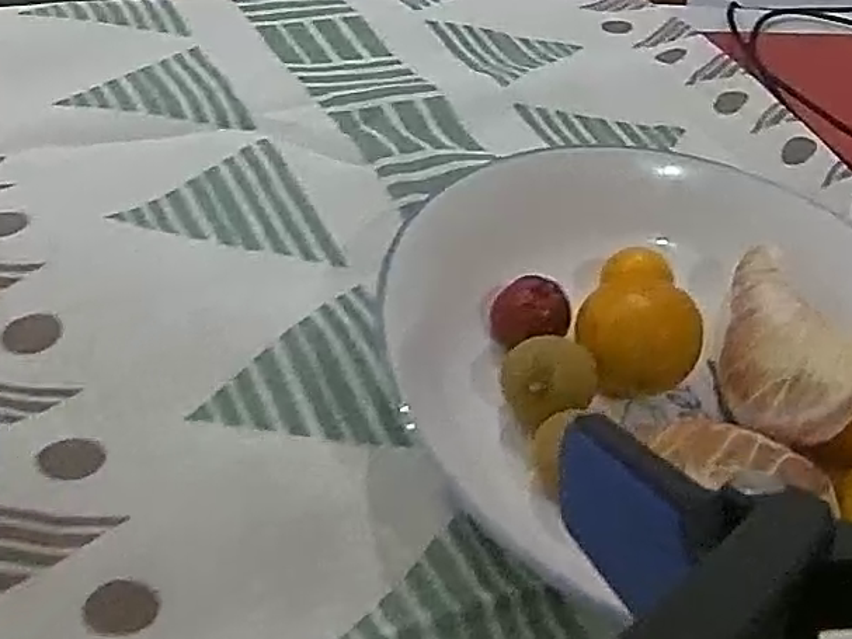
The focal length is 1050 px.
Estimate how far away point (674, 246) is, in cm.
34.9
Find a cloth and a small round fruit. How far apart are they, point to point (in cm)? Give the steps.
Cloth: at (104, 229), depth ≈ 34.1 cm
Small round fruit: at (549, 375), depth ≈ 28.5 cm
Offset across the image ≈ 13.9 cm
Depth offset = 34.1 − 28.5 = 5.6 cm
Straight-line distance = √(offset across the image² + depth offset²) = √(13.9² + 5.6²) = 15.0 cm
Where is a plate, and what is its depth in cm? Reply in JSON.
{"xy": [541, 211], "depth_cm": 34.2}
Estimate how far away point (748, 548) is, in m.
0.084
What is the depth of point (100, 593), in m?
0.238
